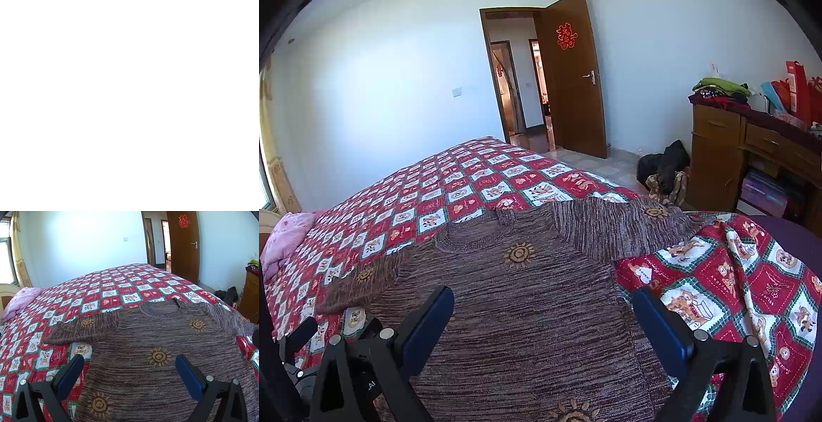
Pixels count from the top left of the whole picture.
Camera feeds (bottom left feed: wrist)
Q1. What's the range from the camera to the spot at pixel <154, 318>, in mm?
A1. Close to 347 millimetres.

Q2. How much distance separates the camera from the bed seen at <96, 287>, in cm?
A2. The depth is 69.5 centimetres.

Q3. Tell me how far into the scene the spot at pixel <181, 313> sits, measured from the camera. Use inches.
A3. The spot at pixel <181, 313> sits about 13.4 inches away.

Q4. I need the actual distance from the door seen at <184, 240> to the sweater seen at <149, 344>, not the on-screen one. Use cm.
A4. My estimate is 259.4 centimetres.

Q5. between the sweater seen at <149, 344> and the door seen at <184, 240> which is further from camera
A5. the door

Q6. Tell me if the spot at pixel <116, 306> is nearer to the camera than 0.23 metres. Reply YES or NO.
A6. NO

